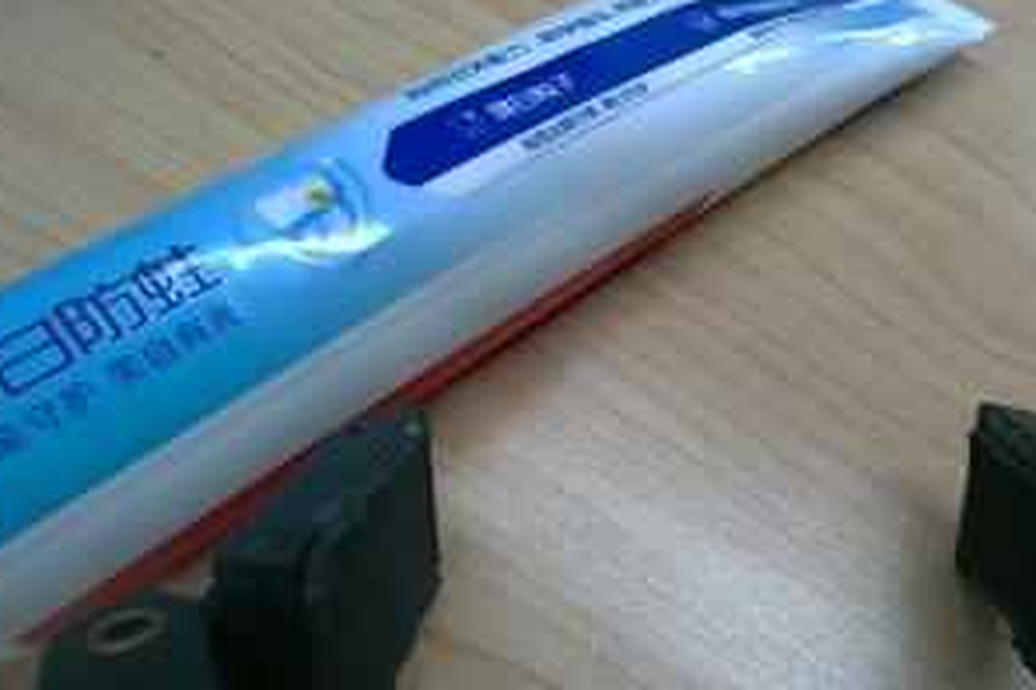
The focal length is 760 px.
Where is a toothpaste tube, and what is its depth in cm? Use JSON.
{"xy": [117, 401], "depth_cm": 8.2}
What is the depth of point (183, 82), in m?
0.16
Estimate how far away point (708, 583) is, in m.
0.10
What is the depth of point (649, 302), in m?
0.13
